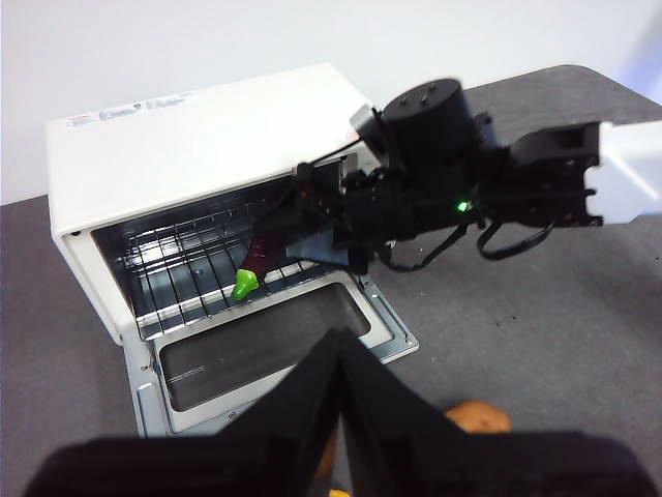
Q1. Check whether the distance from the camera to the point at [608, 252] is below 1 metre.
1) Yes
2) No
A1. 1

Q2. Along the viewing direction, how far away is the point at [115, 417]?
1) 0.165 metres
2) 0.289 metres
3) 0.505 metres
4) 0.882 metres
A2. 3

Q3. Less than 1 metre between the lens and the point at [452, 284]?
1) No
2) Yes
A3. 2

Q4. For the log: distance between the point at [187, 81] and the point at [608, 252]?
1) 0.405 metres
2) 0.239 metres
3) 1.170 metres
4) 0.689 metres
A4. 4

